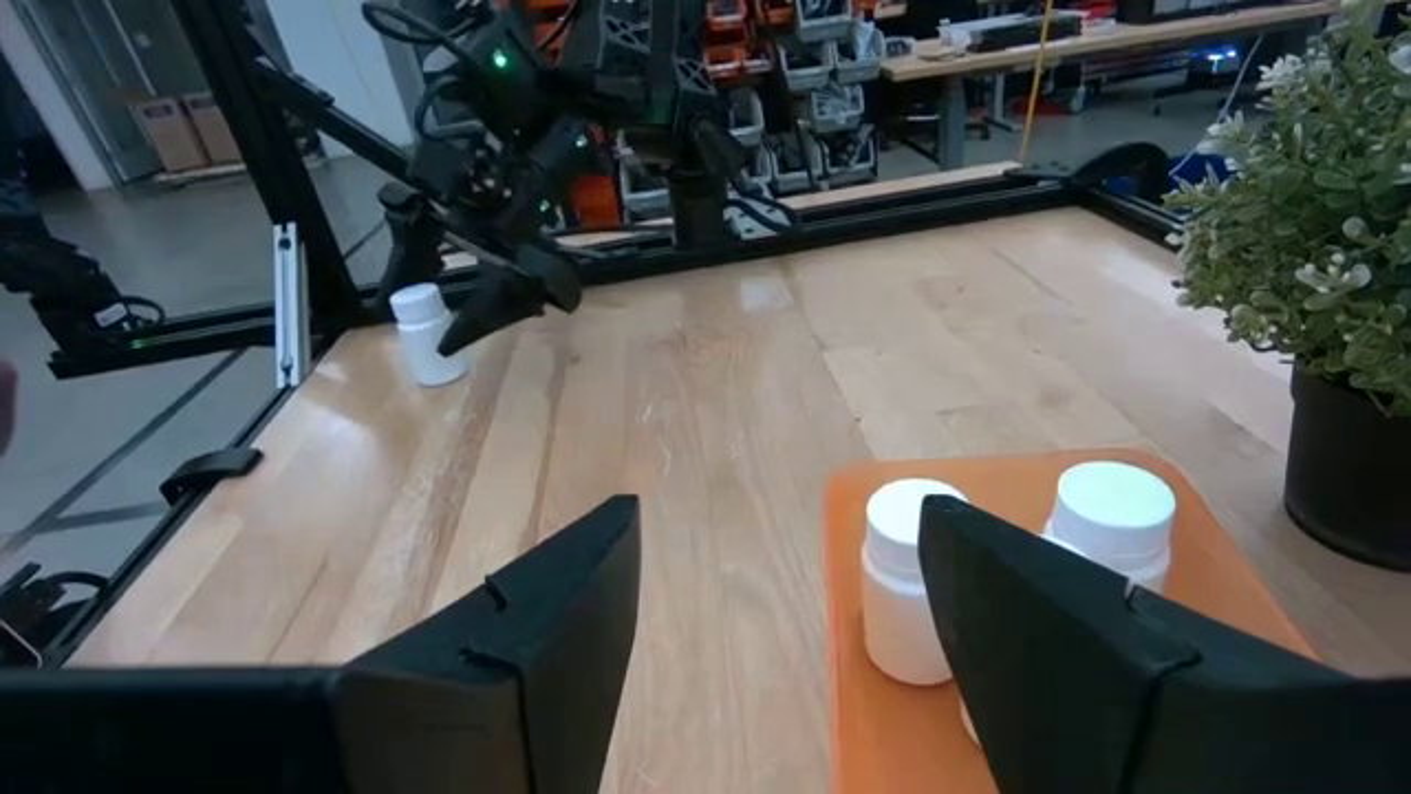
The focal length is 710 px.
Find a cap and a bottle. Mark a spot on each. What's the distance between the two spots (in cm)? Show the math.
Cap: pixel (894, 506), depth ~ 24.9 cm
Bottle: pixel (419, 307), depth ~ 52.6 cm
Offset across the image ~ 29.9 cm
Depth offset = 52.6 - 24.9 = 27.7 cm
Distance = sqrt(offset across the image**2 + depth offset**2) = sqrt(29.9**2 + 27.7**2) = 40.8 cm
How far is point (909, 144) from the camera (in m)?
2.680
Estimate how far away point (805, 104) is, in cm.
217.7
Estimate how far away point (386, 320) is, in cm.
67.5
